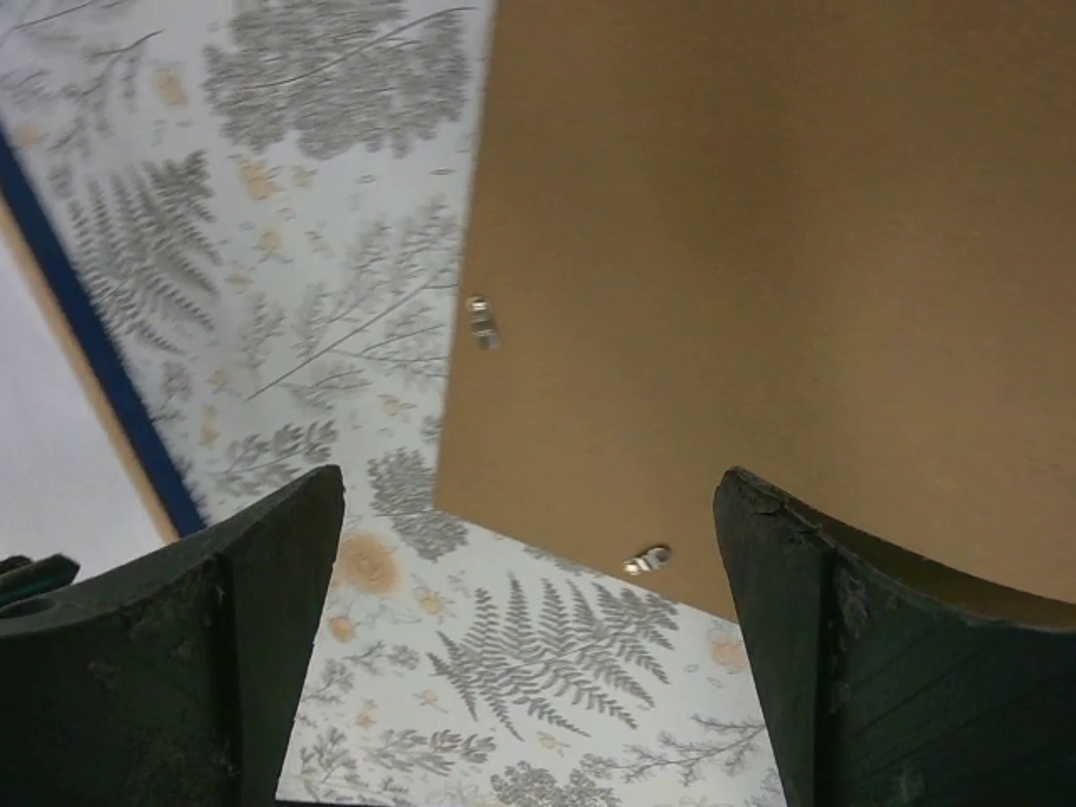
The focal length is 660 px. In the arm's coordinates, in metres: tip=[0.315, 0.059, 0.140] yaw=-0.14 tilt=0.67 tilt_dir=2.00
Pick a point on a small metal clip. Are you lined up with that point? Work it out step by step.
Small metal clip: at (483, 328)
Spot straight below the gripper: (651, 352)
Error right in the image ~ -0.072 m
Error up in the image ~ 0.004 m
Image right, in the arm's axes = (cos(yaw), sin(yaw)) = (cos(-0.14), sin(-0.14)) = (0.990, -0.140)
Image up, in the arm's axes = (-sin(yaw), cos(yaw)) = (0.140, 0.990)
Move = error right * image right + error up * image up = -0.072 * (0.990, -0.140) + 0.004 * (0.140, 0.990) = (-0.071, 0.014) m
Target = tip + move = (0.315, 0.059) + (-0.071, 0.014) = (0.244, 0.073) m
Distance to move = sqrt((-0.071)**2 + 0.014**2) = 0.072 m
Lined up (within 0.02 m)? 0.072 >= 0.02, so no
